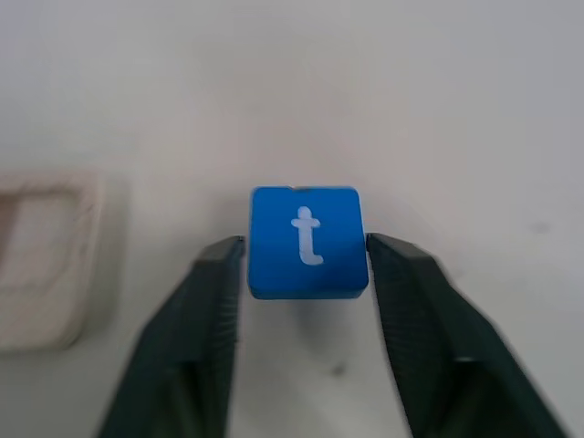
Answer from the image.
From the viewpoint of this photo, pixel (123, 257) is 5 inches away.
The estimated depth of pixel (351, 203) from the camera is 4 inches.
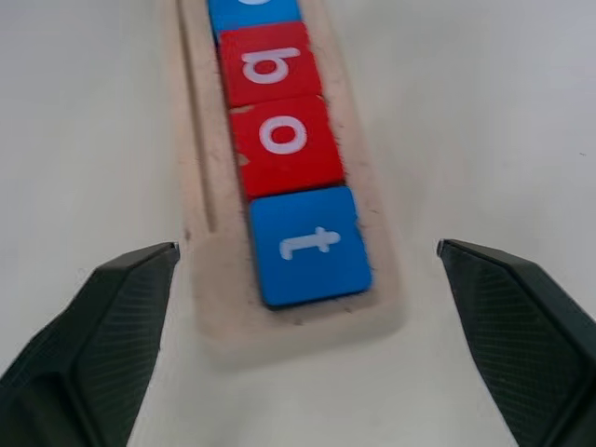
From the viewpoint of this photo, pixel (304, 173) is 4 inches away.
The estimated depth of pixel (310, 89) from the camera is 5 inches.
